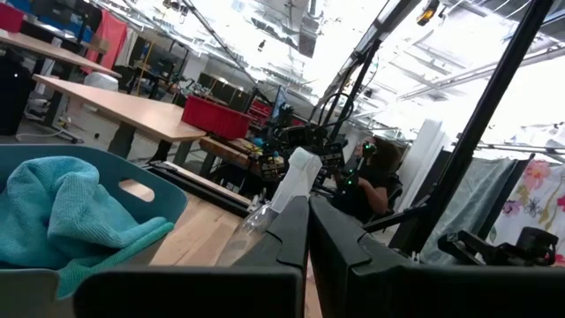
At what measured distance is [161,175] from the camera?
0.786 m

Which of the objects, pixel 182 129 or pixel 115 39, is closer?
pixel 182 129

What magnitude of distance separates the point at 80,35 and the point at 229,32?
2.372 metres

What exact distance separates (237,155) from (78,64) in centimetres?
212.4

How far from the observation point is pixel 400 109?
5024mm

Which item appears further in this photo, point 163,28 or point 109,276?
point 163,28

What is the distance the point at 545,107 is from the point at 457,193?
1.248 m

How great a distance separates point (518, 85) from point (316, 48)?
3048mm

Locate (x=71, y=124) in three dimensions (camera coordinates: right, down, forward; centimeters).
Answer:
(-249.3, -42.9, 331.5)

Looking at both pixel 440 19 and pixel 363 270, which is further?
pixel 440 19

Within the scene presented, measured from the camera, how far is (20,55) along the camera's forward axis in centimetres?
267.8

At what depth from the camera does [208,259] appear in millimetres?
502

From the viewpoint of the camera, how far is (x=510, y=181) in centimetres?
264.8

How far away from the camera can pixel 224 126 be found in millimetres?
2148

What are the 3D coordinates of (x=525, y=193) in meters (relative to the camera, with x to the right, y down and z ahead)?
(2.066, 0.269, 2.423)

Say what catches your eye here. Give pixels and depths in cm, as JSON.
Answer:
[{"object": "blue towel", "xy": [61, 220], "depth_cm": 25.4}]

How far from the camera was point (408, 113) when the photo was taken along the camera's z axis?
5.001m

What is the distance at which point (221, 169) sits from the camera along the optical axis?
6.883ft
